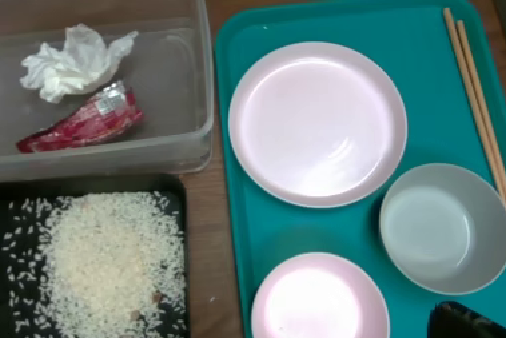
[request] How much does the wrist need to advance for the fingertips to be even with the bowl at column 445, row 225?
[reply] 297mm in the pointing direction.
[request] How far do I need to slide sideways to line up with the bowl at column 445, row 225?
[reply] 226mm right to line up with the bowl at column 445, row 225.
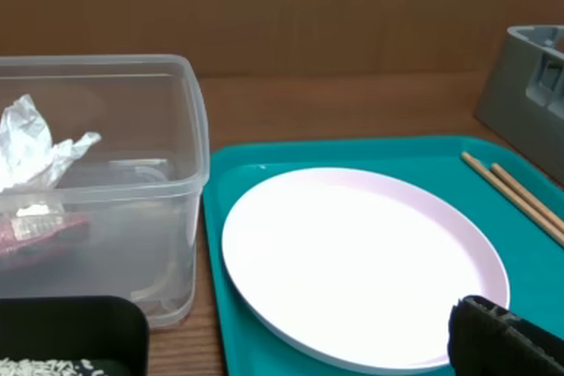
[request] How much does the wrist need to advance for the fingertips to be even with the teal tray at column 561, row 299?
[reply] 171mm in the pointing direction.
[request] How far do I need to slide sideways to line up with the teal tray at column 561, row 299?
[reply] 228mm right to line up with the teal tray at column 561, row 299.
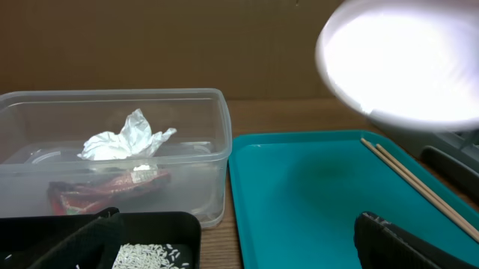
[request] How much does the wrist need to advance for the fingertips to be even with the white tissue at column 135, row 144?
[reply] 232mm in the pointing direction.
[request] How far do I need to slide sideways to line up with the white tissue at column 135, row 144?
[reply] 148mm left to line up with the white tissue at column 135, row 144.
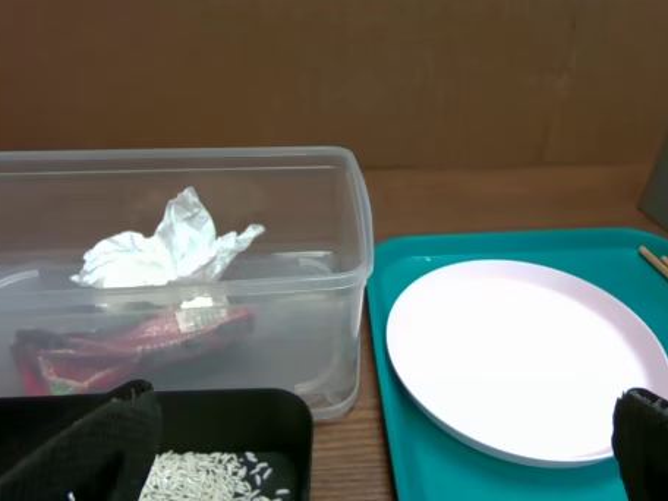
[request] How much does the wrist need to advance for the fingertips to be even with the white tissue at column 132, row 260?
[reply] 227mm in the pointing direction.
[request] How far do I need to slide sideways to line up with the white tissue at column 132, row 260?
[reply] 184mm left to line up with the white tissue at column 132, row 260.
